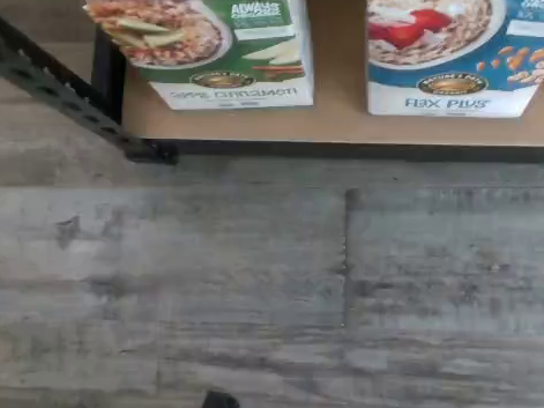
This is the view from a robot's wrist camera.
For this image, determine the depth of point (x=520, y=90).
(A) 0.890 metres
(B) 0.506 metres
B
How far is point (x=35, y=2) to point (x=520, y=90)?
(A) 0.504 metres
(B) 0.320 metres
A
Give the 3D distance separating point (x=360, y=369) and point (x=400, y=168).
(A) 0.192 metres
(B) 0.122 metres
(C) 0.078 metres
A
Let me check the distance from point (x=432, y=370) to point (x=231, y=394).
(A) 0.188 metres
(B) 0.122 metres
A
